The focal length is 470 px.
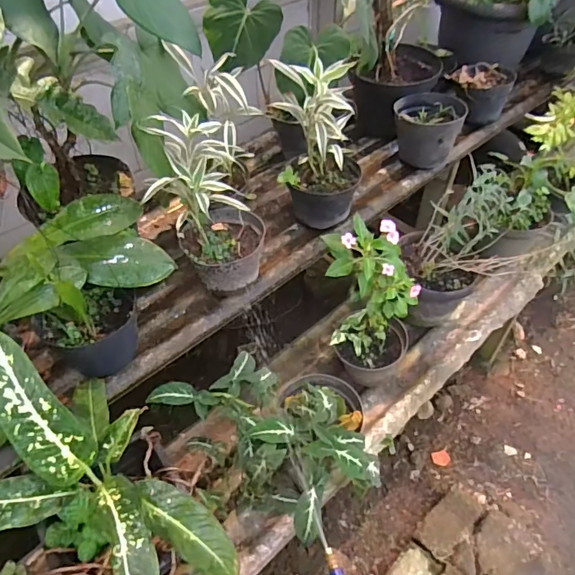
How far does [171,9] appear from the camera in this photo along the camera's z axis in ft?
2.610

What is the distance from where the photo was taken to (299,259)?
1105 millimetres

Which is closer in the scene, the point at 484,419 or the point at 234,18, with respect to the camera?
the point at 234,18

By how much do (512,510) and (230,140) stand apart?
1339mm

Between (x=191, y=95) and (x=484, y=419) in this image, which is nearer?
(x=191, y=95)

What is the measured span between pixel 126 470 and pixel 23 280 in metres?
0.431

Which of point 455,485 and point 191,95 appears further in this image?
point 455,485

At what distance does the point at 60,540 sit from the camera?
2.656ft

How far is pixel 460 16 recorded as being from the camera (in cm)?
159.4

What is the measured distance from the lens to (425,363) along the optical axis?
1.250 meters

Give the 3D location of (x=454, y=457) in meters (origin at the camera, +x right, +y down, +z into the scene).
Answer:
(0.554, 0.563, 1.555)

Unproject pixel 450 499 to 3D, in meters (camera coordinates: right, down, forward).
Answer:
(0.508, 0.660, 1.459)

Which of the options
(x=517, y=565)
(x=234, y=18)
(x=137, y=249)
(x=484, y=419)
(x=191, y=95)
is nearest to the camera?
(x=137, y=249)

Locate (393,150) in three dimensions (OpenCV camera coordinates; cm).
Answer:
(31.8, -41.3, 140.1)

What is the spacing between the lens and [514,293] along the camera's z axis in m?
1.410

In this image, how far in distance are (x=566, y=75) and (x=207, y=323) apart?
5.448 feet

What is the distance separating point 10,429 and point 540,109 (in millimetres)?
1830

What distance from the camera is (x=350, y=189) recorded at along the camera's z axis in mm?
1093

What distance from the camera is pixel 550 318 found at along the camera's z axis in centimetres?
192.9

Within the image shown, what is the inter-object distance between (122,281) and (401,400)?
73.0cm

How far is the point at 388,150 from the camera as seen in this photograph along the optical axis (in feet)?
4.625

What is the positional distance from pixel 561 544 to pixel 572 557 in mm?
39

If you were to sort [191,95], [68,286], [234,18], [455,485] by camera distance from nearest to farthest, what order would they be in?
1. [68,286]
2. [191,95]
3. [234,18]
4. [455,485]
